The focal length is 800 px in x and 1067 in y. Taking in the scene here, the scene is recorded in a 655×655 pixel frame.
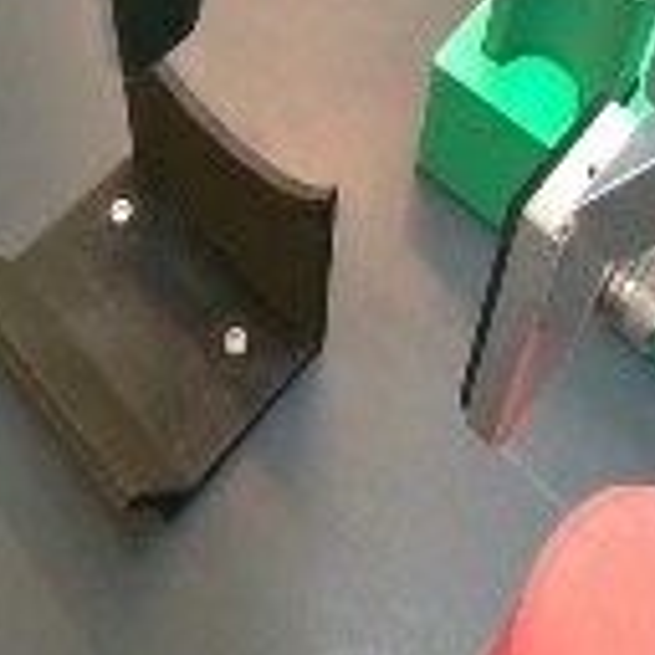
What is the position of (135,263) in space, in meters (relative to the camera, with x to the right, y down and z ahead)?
(-0.085, -0.021, 0.349)

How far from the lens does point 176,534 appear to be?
0.303 meters

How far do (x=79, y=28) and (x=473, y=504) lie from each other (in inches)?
11.01

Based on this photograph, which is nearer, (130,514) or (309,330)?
(130,514)

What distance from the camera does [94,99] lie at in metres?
0.401

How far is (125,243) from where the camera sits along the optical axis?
1.161 ft

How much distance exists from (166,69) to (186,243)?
5.9 cm

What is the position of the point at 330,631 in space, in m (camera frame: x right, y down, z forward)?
(0.001, 0.083, 0.291)

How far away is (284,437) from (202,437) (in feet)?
0.110

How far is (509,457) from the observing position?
32.8 centimetres

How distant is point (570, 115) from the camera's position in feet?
1.124

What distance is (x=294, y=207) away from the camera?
0.293 metres

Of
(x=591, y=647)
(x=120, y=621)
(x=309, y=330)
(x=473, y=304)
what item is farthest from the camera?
(x=473, y=304)

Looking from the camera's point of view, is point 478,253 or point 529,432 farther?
point 478,253

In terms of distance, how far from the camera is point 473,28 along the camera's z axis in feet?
1.191

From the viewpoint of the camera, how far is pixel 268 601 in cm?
29.4

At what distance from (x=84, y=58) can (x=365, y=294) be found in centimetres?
18.2

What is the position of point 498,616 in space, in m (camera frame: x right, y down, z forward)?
(0.063, 0.080, 0.298)

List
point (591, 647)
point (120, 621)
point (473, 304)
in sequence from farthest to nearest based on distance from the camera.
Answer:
1. point (473, 304)
2. point (120, 621)
3. point (591, 647)

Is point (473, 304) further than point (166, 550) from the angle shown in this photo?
Yes

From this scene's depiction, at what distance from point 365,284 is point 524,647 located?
23.0cm

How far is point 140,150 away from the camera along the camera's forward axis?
0.369 metres

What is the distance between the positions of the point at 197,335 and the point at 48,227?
82 millimetres
